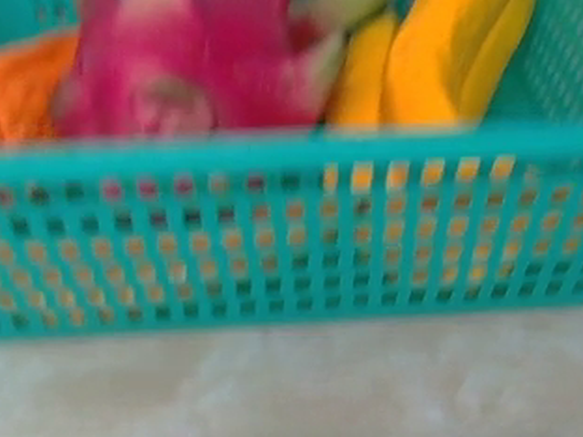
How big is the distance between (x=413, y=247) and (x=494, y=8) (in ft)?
0.52

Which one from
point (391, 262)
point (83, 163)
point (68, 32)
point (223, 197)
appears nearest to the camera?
point (83, 163)

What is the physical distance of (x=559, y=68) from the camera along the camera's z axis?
0.37 meters

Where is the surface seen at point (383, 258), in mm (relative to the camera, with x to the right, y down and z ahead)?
(33, 14, 257)

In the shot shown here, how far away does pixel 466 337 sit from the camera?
28.3cm

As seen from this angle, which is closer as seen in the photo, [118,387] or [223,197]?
[223,197]

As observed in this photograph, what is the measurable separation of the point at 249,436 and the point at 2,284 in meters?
0.10

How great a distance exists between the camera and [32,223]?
23.6 cm

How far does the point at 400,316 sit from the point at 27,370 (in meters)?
0.15

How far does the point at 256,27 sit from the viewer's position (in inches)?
11.83

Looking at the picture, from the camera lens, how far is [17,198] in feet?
0.74

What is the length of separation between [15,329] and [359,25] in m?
0.21

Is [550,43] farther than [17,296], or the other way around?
[550,43]

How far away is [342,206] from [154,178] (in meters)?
0.06

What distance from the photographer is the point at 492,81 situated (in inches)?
14.15

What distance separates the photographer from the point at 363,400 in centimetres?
26.3

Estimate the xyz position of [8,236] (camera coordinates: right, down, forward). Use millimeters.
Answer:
(-88, 6, 241)

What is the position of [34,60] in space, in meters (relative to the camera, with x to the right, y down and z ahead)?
(-0.112, -0.068, 0.348)

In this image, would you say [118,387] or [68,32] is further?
[68,32]

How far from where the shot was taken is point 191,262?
0.838 feet

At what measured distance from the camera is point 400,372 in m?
0.27

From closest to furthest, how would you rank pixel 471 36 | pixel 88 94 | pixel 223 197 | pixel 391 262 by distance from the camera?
pixel 223 197, pixel 391 262, pixel 88 94, pixel 471 36

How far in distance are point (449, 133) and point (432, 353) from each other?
107 millimetres
